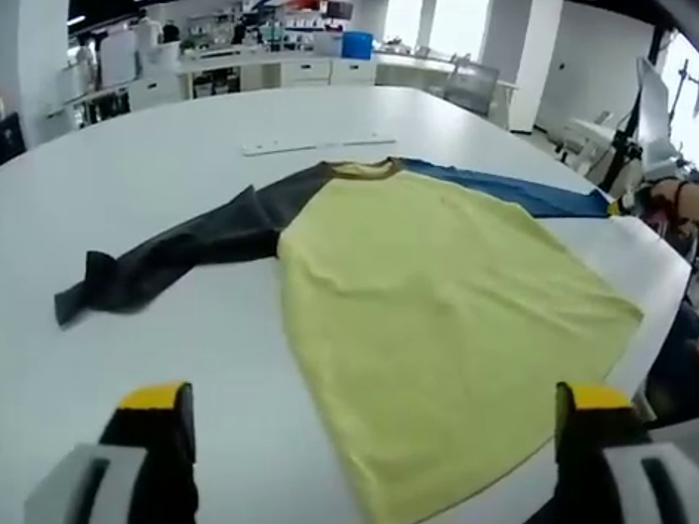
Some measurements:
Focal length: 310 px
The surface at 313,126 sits 62.7 cm from the camera.
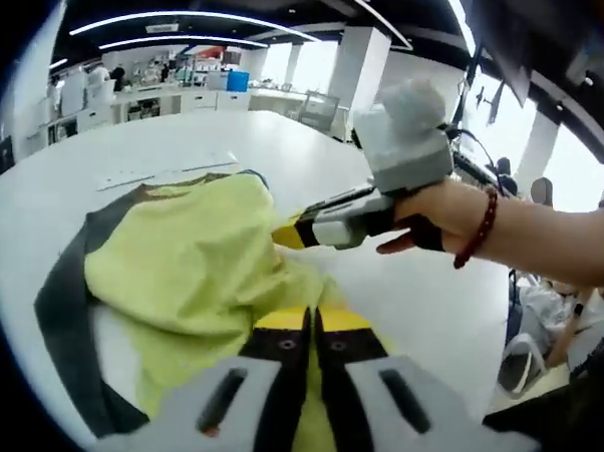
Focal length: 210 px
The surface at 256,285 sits 16.6 cm from the camera.
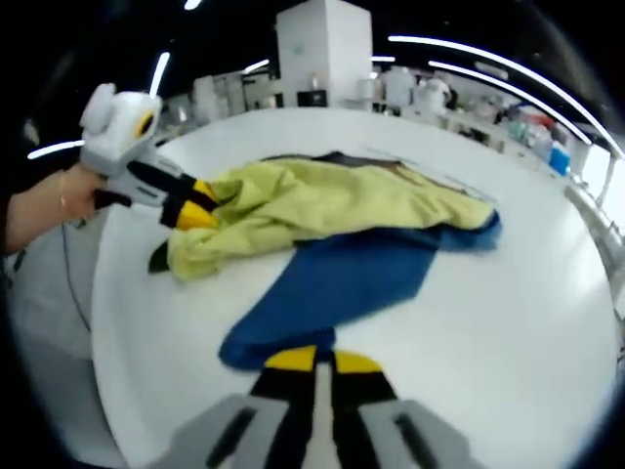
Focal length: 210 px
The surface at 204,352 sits 11.7 cm from the camera.
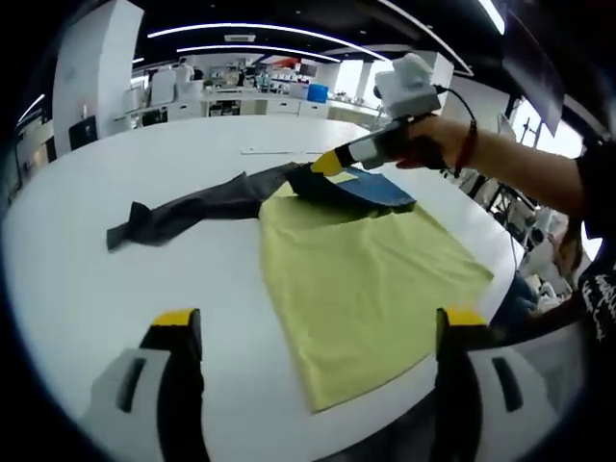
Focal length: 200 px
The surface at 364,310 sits 20.0 cm from the camera.
